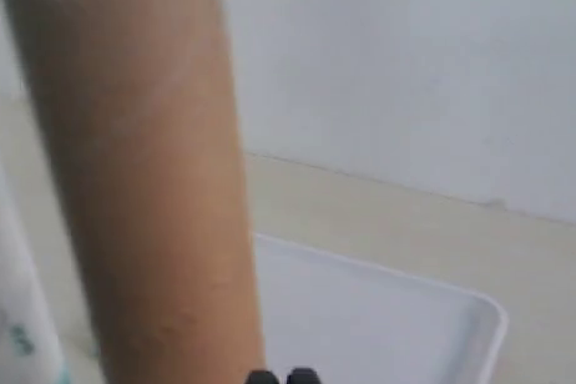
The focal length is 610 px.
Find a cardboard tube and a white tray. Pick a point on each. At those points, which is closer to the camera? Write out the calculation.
Cardboard tube: pixel (129, 72), depth ≈ 12.6 cm
White tray: pixel (403, 347), depth ≈ 44.3 cm
Depths: 12.6 < 44.3
Answer: cardboard tube
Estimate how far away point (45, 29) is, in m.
0.123
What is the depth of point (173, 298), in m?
0.154
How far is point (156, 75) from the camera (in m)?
0.127
